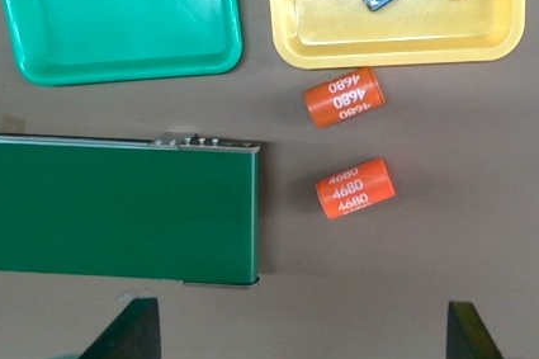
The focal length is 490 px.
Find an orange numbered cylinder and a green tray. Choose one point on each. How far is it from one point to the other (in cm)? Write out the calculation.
Orange numbered cylinder: pixel (364, 184), depth ≈ 55.1 cm
Green tray: pixel (118, 18), depth ≈ 54.8 cm
Offset across the image ≈ 33.3 cm
Depth offset = 55.1 − 54.8 = 0.3 cm
Distance = √(offset across the image² + depth offset²) = √(33.3² + 0.3²) = 33.3 cm
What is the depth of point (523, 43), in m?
0.540
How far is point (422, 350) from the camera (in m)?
0.628
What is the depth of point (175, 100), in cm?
56.6
